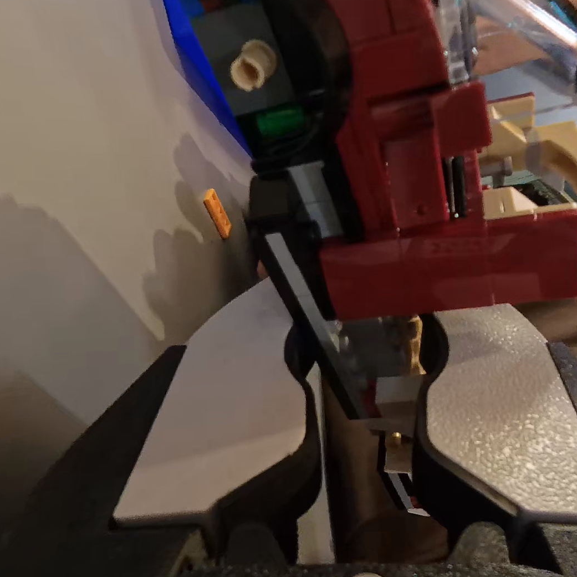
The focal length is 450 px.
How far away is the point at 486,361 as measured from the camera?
0.083m

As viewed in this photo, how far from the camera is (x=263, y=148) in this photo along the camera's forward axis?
3.29 inches

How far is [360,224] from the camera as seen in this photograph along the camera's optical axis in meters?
0.086

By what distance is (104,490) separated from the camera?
7.1 cm

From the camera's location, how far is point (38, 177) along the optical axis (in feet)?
0.441

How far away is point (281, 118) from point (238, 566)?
0.068m

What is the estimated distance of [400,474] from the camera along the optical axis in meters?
0.130

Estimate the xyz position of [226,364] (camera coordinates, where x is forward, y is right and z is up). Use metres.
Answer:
(0.091, -0.011, -0.015)

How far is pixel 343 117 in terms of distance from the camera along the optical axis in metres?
0.075

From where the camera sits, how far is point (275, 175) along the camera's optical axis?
3.29 inches

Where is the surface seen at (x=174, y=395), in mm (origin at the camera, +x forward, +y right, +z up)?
(86, -19, -20)

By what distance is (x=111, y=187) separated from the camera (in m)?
0.168

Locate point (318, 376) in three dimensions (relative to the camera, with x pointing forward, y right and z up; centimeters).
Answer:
(39.0, 3.2, -7.7)
